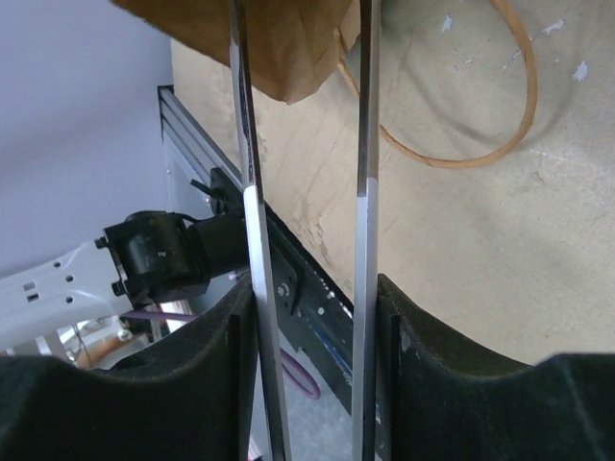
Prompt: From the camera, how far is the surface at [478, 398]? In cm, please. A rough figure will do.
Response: Maybe 5 cm.

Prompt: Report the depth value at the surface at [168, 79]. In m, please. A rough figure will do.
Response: Roughly 0.62 m.

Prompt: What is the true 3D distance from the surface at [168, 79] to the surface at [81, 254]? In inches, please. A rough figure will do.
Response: 14 in or so.

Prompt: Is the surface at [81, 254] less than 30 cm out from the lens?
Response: No

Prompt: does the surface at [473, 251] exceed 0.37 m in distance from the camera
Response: No

